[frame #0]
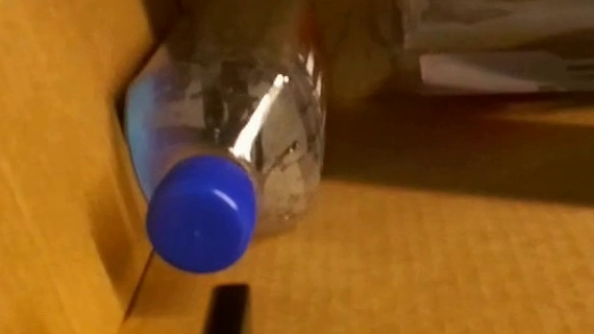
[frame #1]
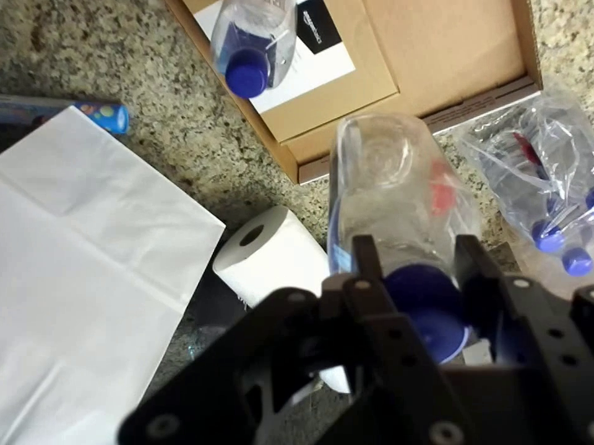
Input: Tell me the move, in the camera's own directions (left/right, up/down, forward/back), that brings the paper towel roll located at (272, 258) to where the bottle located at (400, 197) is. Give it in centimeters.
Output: right 11.2; up 5.8; back 41.0
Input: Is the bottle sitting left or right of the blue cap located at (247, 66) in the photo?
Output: right
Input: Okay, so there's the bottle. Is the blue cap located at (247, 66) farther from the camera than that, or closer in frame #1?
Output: farther
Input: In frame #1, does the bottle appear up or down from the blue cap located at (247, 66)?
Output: down
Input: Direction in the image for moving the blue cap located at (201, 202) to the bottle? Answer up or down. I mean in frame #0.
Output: up
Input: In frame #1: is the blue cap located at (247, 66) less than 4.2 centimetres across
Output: Yes.
